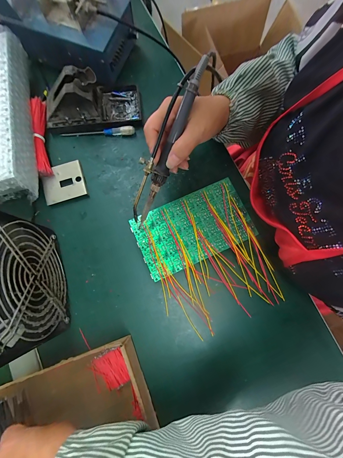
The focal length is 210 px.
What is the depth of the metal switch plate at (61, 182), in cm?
34.9
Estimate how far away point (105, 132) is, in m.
0.362
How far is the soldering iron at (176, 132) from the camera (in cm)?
25.4
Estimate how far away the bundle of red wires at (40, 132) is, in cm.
34.7
